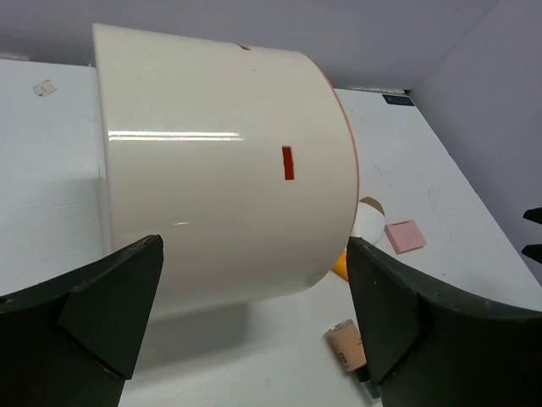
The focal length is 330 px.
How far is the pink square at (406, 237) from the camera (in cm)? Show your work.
True span ≈ 5.0 cm
Opposite edges: (399, 223), (412, 250)
Span in the image = √((412 − 399)² + (250 − 223)²) = 30 px
Depth = focal length × true span ÷ span in the image = 330 × 5.0 ÷ 30 = 55.0 cm
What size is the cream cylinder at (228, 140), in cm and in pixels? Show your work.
True span ≈ 20.2 cm
Opposite edges: (221, 42), (241, 301)
Span in the image = √((241 − 221)² + (301 − 42)²) = 260 px
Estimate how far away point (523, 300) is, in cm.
63.1
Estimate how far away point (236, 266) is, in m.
0.226
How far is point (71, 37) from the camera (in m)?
0.483
